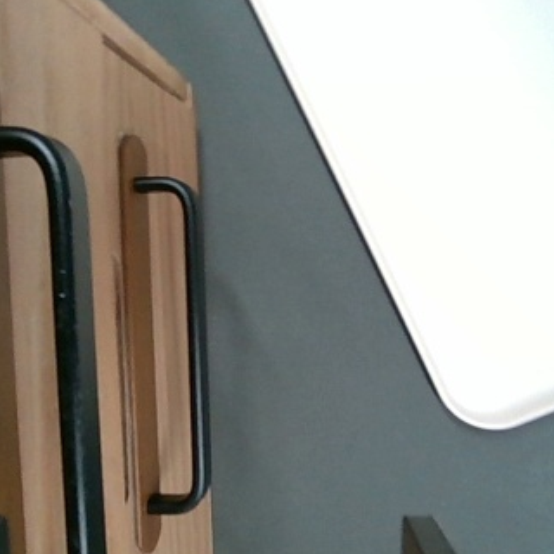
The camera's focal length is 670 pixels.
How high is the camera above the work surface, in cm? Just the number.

44.1

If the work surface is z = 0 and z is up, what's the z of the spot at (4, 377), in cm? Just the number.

26.8

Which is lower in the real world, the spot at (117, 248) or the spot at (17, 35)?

spot at (117, 248)

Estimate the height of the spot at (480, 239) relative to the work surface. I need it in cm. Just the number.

0.0

